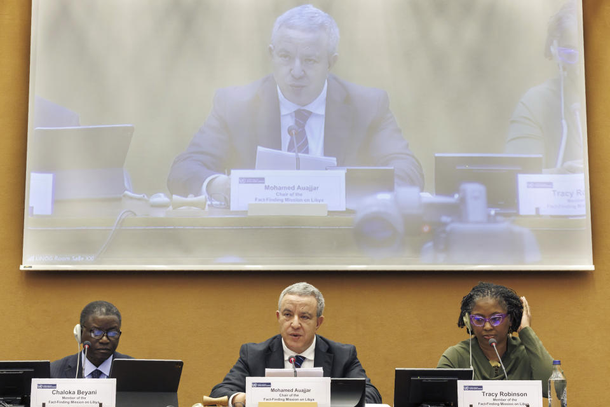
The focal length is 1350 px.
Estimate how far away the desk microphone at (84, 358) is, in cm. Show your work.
Edges: (86, 341), (83, 377)
Real span parallel to the image plane ~ 17.9 cm
Span in the image = sqrt((86 - 83)**2 + (377 - 341)**2) = 36 px
Depth = focal length * real span / span in the image = 1350 * 17.9 / 36 = 671.2 cm
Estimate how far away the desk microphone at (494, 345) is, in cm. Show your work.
Edges: (490, 338), (507, 379)
Real span parallel to the image plane ~ 20.5 cm
Span in the image = sqrt((507 - 490)**2 + (379 - 338)**2) = 44 px
Depth = focal length * real span / span in the image = 1350 * 20.5 / 44 = 629.0 cm
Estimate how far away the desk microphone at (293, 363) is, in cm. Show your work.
Edges: (292, 356), (294, 377)
Real span parallel to the image plane ~ 9.6 cm
Span in the image = sqrt((294 - 292)**2 + (377 - 356)**2) = 21 px
Depth = focal length * real span / span in the image = 1350 * 9.6 / 21 = 617.1 cm
